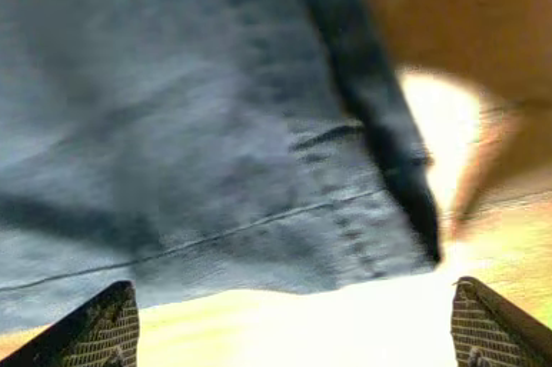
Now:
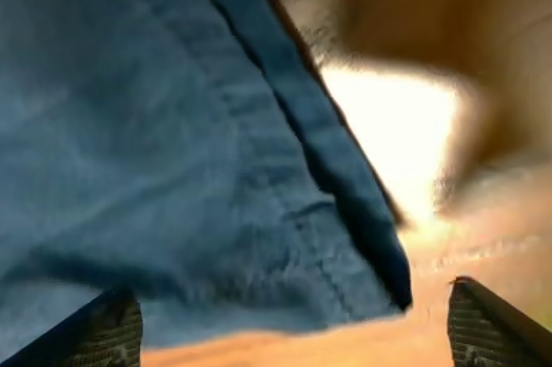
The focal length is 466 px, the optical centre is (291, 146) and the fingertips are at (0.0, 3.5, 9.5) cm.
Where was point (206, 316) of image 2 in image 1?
[186, 270]
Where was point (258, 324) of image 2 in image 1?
[251, 280]
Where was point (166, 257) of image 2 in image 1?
[140, 199]
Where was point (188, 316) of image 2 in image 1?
[163, 270]
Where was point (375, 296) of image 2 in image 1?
[403, 245]
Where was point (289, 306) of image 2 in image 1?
[291, 257]
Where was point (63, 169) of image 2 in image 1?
[8, 81]
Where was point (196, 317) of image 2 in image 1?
[174, 271]
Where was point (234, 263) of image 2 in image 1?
[224, 205]
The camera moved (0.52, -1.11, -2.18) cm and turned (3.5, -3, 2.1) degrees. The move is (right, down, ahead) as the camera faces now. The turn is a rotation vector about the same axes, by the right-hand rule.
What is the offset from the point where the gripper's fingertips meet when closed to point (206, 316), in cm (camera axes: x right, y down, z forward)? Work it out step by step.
Same point in image 1: (186, 270)
Lens distortion: small
Without the rotation = (186, 270) rotated by (-3.5, 3, -2.1) degrees = (215, 303)
Parallax in y = 303 − 316 = -13 px
Pixels from centre = 303 − 146 = 157 px
Depth = (focal length × move down − pixels from centre × move ahead) / parallax = (466 × (-1.11) − 157 × (-2.18)) / (-13) = (-517.26 − (-342.26)) / (-13) = -175 / (-13) = 13.5 cm
Right of the camera = (x − centre x) × depth / focal length = (206 − 291) × 13.5 / 466 = -2.5 cm
Down from the camera = (y − centre y) × depth / focal length = (316 − 146) × 13.5 / 466 = 4.9 cm
Offset = (right, down, depth) − fingertips = (-2.5, 4.9, 13.5) − (0.0, 3.5, 9.5) = (-2.5, 1.4, 4.0) cm
Between the fingers? no
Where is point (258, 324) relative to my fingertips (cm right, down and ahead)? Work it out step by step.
Same point in image 1: (251, 280)
Lens distortion: small, but the point shifts too little to triangulate reliably
Depth ≈ 13.1 cm
Right of the camera = (x − centre x) × depth / focal length = (258 − 291) × 13.1 / 466 = -0.9 cm
Down from the camera = (y − centre y) × depth / focal length = (324 − 146) × 13.1 / 466 = 5.0 cm
Offset = (right, down, depth) − fingertips = (-0.9, 5.0, 13.1) − (0.0, 3.5, 9.5) = (-0.9, 1.5, 3.6) cm
Between the fingers? no
